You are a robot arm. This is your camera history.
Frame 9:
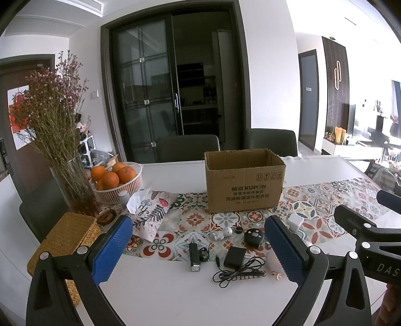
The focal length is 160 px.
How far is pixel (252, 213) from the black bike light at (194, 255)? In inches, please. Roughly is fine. 9 inches
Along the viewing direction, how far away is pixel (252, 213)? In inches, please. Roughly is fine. 18 inches
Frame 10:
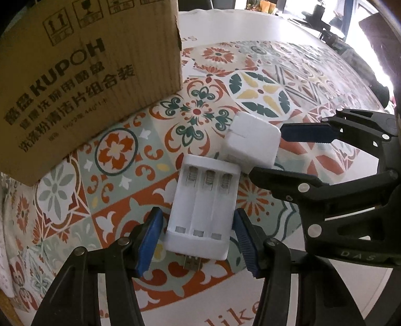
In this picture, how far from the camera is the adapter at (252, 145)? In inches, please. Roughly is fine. 5 inches
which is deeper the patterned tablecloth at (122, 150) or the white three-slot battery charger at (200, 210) The patterned tablecloth
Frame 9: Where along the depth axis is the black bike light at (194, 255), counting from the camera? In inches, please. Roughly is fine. 13 inches
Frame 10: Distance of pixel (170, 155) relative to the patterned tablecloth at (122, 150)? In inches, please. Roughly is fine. 2 inches
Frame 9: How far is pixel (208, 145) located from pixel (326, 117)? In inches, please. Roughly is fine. 105 inches
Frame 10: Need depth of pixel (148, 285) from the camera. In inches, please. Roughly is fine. 4 inches
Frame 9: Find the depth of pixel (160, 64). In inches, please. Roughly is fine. 57 inches
